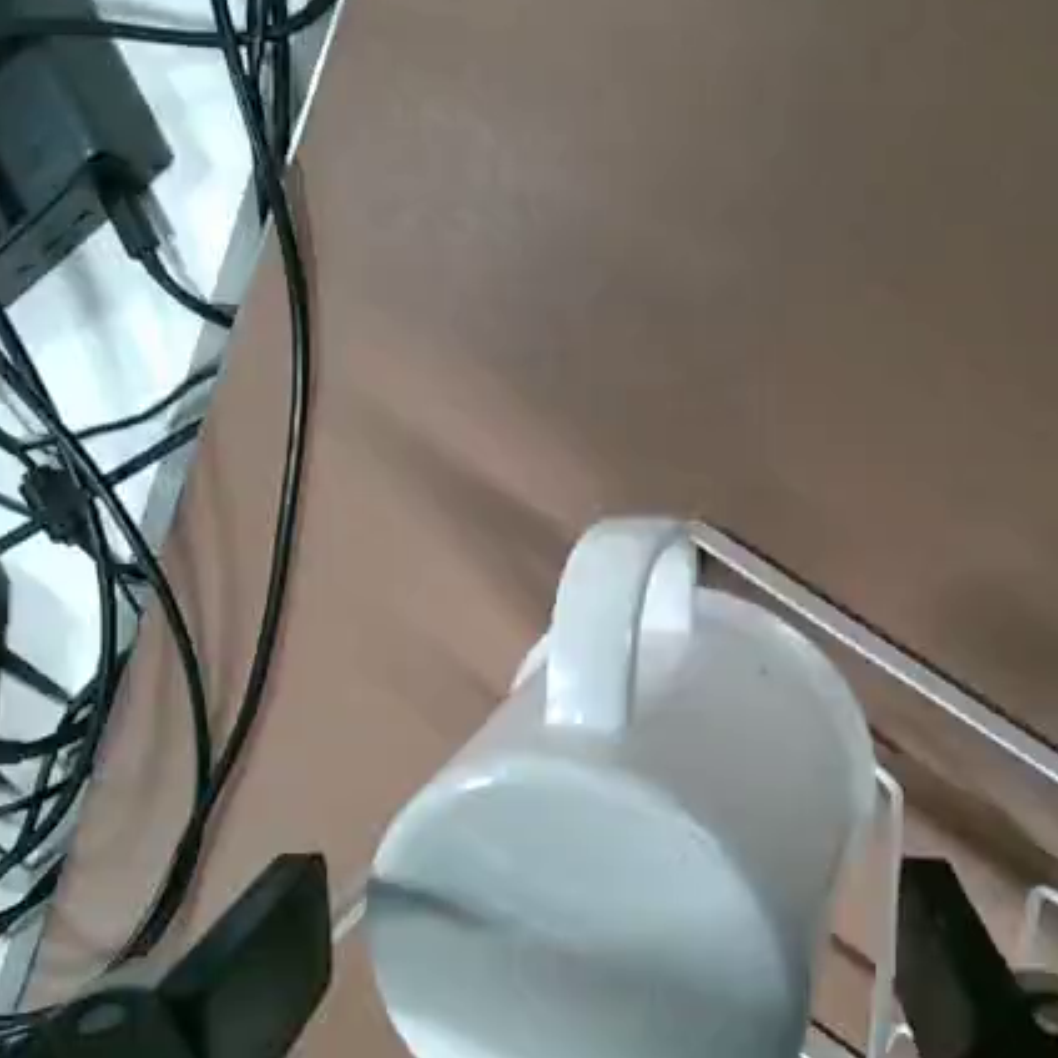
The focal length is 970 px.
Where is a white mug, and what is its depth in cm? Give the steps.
Location: (602, 894)
Endpoints: (468, 746), (809, 972)
Size in the image = √((809 − 468)² + (972 − 746)²) = 409 px
Real size ≈ 5.6 cm
Distance = focal length × real size / size in the image = 970 × 5.6 / 409 = 13.3 cm
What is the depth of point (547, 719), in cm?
13.7
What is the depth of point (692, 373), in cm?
27.8
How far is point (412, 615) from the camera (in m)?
0.333
